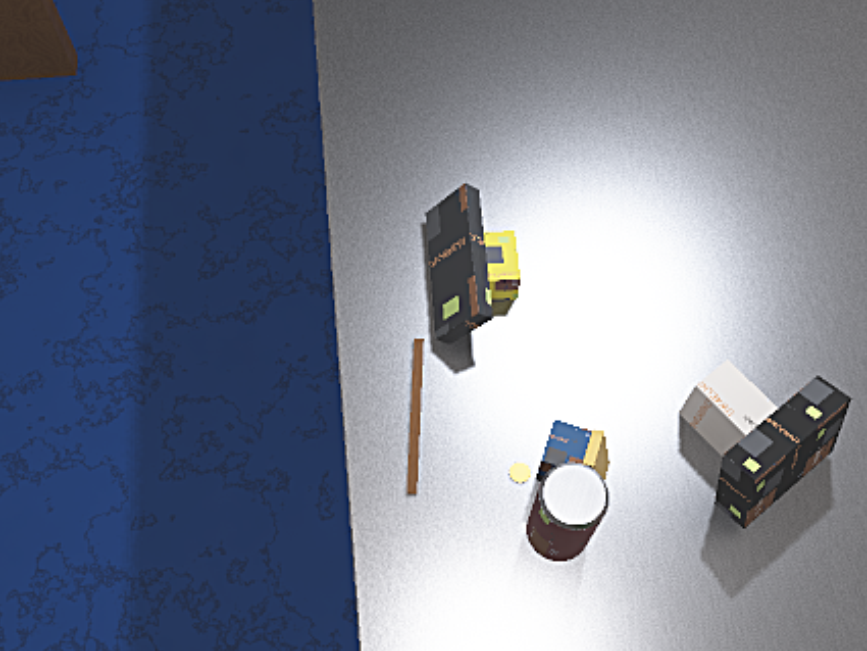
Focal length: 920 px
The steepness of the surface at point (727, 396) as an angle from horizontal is 1 degree.
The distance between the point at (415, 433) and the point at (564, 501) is 8.5 inches.
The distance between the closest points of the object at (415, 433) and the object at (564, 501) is 4.7 inches.
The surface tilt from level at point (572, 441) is 0 degrees.
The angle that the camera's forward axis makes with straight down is 29 degrees.
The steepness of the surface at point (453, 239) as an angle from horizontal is 50 degrees.
